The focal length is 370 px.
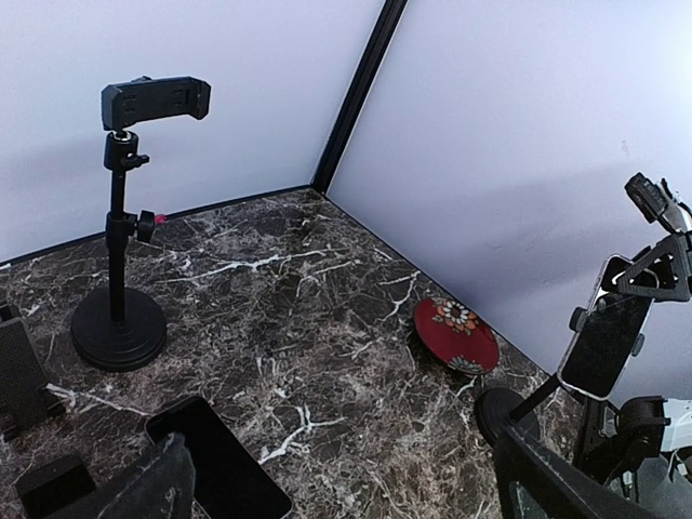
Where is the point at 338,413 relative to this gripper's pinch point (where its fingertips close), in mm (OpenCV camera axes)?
(0, 115, 297)

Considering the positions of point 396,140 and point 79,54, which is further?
point 396,140

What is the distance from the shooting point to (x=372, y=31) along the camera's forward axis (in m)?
0.651

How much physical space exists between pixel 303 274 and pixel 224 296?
0.135 meters

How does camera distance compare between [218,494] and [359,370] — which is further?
[359,370]

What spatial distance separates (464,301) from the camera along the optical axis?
724 millimetres

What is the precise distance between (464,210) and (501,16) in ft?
1.233

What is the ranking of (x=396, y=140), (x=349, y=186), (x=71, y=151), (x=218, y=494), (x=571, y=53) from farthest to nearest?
(x=349, y=186)
(x=396, y=140)
(x=571, y=53)
(x=71, y=151)
(x=218, y=494)

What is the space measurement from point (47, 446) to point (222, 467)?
0.551 feet

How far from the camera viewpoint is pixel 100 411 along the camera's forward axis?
284 millimetres

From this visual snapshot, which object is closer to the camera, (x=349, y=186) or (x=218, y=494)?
(x=218, y=494)

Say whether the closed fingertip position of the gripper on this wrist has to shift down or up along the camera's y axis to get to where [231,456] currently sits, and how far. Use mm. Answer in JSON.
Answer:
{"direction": "down", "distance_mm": 126}

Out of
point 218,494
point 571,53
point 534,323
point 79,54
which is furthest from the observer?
point 534,323

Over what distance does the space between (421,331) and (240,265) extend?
277mm

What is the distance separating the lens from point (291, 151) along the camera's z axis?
28.57 inches

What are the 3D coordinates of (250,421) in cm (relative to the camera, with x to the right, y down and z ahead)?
(-8.7, 16.2, 34.5)

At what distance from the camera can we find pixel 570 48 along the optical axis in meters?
0.462

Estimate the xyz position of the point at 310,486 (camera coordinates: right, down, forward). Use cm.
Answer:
(-2.5, 21.6, 31.2)

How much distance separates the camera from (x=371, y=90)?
723 mm

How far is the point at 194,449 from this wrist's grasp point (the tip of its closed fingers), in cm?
26.6

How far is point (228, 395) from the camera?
359mm

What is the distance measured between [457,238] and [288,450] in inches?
20.37

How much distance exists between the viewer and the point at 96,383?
0.997 ft

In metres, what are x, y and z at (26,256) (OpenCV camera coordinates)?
(-0.420, -0.006, 0.380)

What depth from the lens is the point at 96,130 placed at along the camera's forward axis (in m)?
0.387

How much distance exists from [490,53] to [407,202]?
343 mm

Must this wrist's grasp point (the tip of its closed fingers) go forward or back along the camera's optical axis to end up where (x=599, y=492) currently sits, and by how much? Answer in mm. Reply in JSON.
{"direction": "back", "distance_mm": 41}
